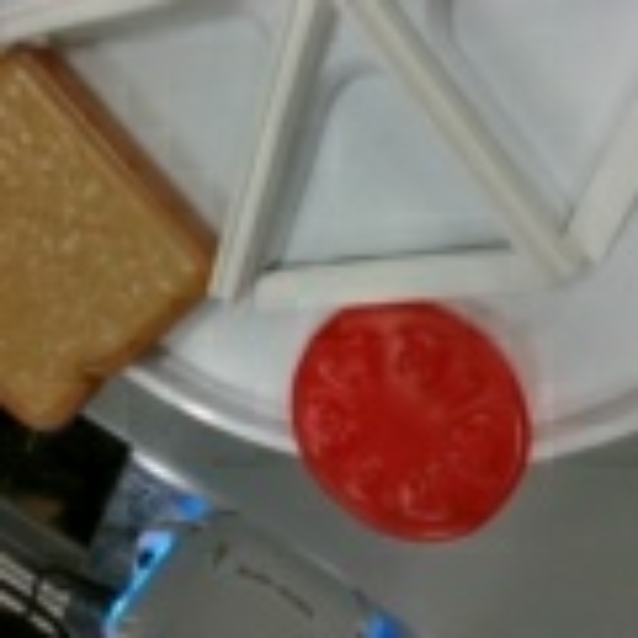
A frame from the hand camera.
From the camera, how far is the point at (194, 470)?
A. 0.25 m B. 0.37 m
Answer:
B
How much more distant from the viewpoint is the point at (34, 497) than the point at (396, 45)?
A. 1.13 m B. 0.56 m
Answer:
B
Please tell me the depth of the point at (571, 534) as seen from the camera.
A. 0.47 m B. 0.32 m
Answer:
B
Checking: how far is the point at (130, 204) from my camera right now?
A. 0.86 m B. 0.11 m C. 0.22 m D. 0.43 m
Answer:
C
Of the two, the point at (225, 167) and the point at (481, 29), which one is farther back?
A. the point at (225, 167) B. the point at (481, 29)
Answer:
A
